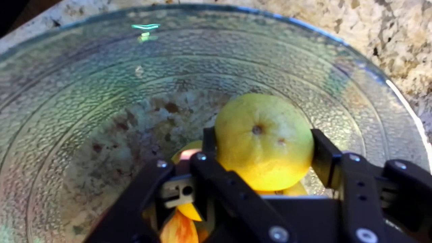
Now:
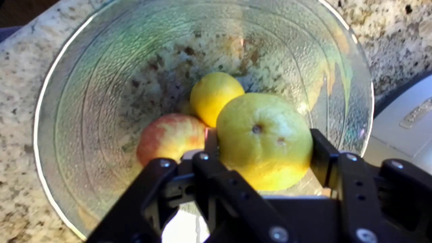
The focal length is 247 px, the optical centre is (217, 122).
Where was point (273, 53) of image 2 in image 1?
hidden
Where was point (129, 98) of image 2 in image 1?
[88, 165]
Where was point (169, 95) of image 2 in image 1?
[143, 162]
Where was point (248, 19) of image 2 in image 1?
[249, 76]
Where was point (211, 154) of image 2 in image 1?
on the gripper
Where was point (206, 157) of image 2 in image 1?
on the gripper
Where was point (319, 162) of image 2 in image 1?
on the gripper
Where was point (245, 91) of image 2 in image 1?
hidden
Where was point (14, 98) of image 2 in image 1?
out of view
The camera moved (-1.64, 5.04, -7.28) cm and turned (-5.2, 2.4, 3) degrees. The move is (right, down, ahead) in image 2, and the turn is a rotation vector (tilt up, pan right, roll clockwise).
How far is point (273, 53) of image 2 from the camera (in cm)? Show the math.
Same point in image 1: hidden, so can't triangulate
Estimated depth ~ 27.9 cm
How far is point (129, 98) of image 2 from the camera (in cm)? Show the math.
Same point in image 1: (88, 165)
Lens distortion: small
Without the rotation = (88, 165) rotated by (5.2, -2.4, -3) degrees = (78, 150)
Shift in y = 150 - 98 = 52 px
Pixels from centre = 150 - 122 = 28 px
Depth = (focal length * move down - pixels from centre * move ahead) / shift = (247 * 5.04 - 28 * (-7.28)) / 52 = (1244.88 - (-203.84)) / 52 = 1448.72 / 52 = 27.9 cm
